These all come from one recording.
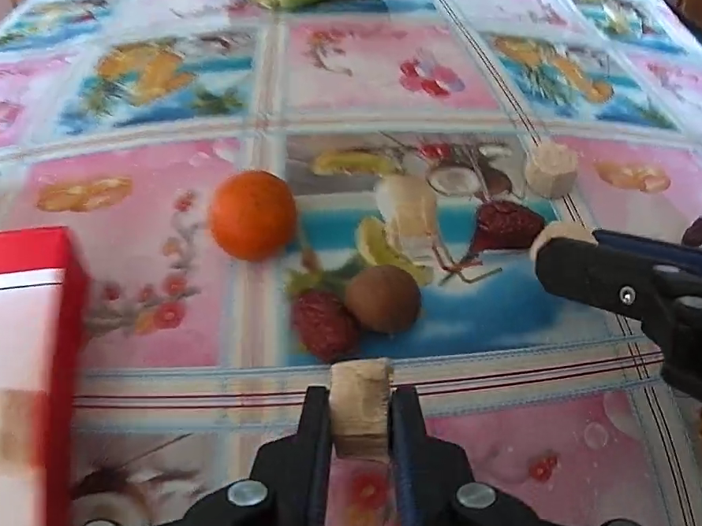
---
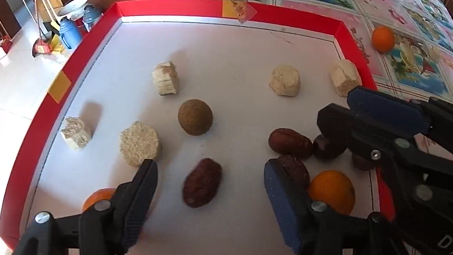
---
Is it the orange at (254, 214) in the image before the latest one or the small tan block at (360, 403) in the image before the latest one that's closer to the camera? the small tan block
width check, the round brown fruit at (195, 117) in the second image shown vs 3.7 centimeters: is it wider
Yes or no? no
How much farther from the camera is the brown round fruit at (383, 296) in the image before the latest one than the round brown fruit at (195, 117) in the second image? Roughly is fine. 2 centimeters
